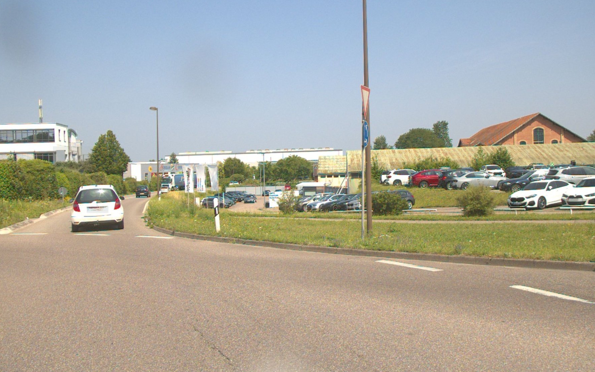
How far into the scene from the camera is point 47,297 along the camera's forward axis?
25.1 ft

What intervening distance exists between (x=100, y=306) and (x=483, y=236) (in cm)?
1025

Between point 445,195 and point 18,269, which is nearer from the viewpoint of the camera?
point 18,269

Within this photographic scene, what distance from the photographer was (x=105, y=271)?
9864 millimetres

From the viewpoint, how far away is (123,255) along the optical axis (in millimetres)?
12030

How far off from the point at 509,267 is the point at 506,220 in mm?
10470

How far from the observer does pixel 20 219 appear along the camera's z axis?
79.3ft

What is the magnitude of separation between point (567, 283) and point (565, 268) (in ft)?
4.78

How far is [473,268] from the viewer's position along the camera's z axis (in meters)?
9.46

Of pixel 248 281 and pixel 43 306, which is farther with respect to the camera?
pixel 248 281

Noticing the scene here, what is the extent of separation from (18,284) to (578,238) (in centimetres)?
1146

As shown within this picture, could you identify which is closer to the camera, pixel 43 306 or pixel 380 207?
pixel 43 306

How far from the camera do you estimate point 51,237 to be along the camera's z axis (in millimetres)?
17411

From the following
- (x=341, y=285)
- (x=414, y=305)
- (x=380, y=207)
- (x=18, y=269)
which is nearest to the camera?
(x=414, y=305)

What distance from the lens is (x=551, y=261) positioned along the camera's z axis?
9.44 meters

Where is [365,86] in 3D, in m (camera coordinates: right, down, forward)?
(1.60, -2.22, 12.60)

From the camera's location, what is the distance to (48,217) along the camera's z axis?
28.1m

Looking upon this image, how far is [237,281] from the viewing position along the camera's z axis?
862cm

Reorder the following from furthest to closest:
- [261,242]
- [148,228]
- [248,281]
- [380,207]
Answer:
[380,207], [148,228], [261,242], [248,281]

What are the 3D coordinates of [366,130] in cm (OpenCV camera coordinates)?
(160, -122, 1253)

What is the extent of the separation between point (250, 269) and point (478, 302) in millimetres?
4192

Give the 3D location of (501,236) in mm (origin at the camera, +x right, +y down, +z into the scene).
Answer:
(5307, 1252, 14064)

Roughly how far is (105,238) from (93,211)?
256 cm
